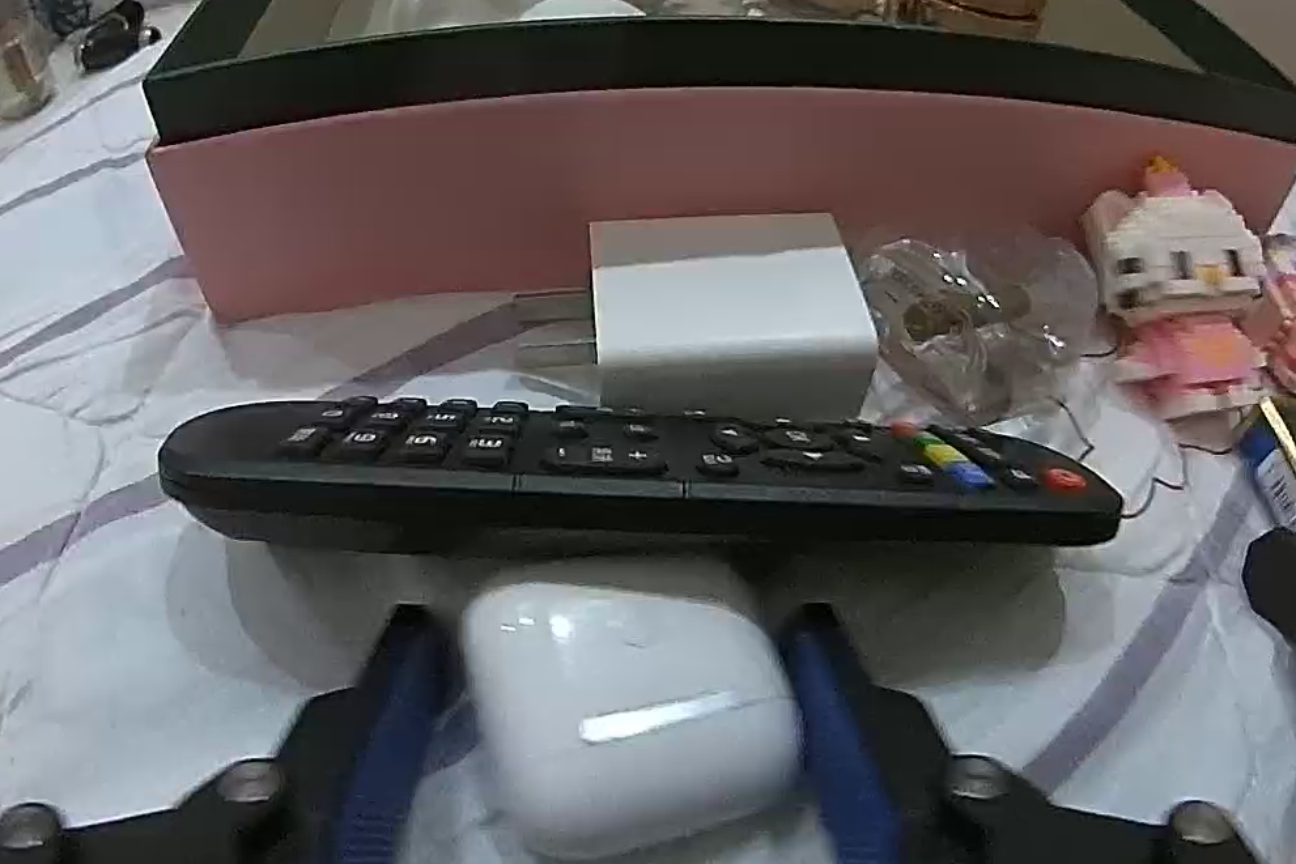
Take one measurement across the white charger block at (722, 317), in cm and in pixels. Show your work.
Actual span ≈ 4.8 cm
Edges: (593, 320), (870, 315)
Span in the image = sqrt((870 - 593)^2 + (320 - 315)^2) = 277 px
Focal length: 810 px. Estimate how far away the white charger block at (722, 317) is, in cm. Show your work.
Distance = focal length * actual span / span in the image = 810 * 4.8 / 277 = 14.0 cm
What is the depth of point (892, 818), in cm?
7.2
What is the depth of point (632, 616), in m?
0.10
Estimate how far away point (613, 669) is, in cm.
9.8
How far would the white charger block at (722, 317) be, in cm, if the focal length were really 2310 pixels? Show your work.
Distance = focal length * actual span / span in the image = 2310 * 4.8 / 277 = 40.0 cm
